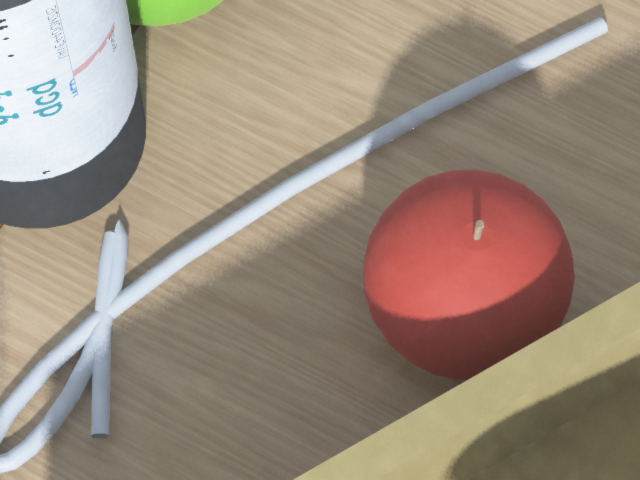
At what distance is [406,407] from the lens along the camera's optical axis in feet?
2.049

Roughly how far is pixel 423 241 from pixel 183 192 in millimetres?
111

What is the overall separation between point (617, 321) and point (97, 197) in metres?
0.192

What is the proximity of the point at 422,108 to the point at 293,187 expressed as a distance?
56 millimetres

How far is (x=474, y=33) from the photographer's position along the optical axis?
681mm

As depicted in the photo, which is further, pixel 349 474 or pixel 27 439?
pixel 27 439

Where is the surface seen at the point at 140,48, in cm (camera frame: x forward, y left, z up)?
(67.7, 6.6, 7.1)

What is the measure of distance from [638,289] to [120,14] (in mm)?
181

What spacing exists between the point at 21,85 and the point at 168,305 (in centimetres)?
11.7

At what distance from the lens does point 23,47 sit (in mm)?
532

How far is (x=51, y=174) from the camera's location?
2.002ft

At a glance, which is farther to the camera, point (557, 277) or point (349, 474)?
point (557, 277)

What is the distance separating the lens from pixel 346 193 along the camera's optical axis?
65.5cm

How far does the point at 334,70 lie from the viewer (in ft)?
2.213

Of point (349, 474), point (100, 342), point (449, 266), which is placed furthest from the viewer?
point (100, 342)

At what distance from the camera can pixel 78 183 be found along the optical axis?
24.59 inches

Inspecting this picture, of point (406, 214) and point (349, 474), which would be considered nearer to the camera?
point (349, 474)

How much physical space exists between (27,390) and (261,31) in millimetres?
161

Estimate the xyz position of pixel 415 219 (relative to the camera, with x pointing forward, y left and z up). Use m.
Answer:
(0.587, -0.031, 0.007)

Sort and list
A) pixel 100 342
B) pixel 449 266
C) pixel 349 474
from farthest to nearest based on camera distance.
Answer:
pixel 100 342 → pixel 449 266 → pixel 349 474

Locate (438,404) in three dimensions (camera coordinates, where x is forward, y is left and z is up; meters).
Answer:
(0.546, -0.035, -0.049)

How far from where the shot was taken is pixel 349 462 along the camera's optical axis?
21.23 inches

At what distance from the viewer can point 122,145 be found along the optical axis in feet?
2.065
